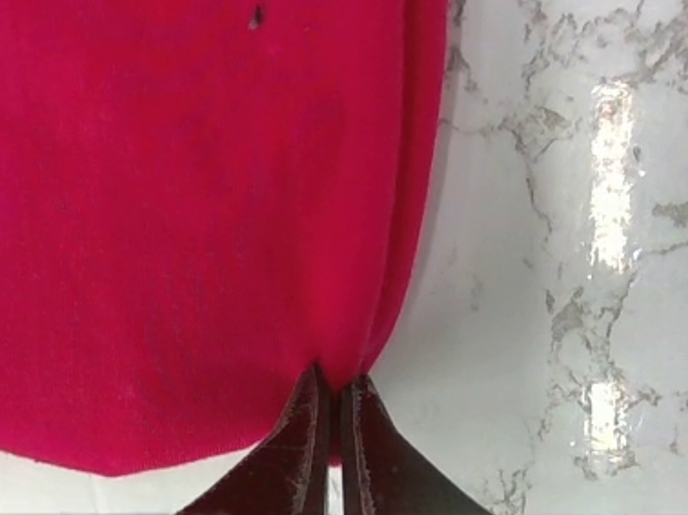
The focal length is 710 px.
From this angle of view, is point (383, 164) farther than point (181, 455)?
No

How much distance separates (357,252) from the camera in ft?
0.449

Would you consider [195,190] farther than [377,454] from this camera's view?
Yes

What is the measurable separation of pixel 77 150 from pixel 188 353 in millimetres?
47

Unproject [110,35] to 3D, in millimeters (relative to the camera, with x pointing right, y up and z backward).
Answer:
(-44, 42, -136)

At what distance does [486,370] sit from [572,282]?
0.025m

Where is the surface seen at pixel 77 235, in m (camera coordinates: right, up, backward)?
(-0.056, 0.004, -0.149)

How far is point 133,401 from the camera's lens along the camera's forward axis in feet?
0.514

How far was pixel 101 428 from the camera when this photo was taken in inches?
6.34

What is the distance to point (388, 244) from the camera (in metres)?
0.139

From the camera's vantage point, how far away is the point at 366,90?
130 millimetres

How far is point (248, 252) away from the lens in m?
0.143

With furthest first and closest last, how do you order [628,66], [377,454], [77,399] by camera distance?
1. [77,399]
2. [628,66]
3. [377,454]

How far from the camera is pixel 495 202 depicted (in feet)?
0.448

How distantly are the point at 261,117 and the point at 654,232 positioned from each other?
0.251 feet

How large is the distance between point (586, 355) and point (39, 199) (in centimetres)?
11.7

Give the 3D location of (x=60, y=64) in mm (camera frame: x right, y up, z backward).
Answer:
(-55, 37, -139)

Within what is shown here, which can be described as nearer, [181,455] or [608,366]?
[608,366]

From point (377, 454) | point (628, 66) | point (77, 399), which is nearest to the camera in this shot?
point (377, 454)

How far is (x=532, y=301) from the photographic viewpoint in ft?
0.459

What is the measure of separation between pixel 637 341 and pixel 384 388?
0.052 metres

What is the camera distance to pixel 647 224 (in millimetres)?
132
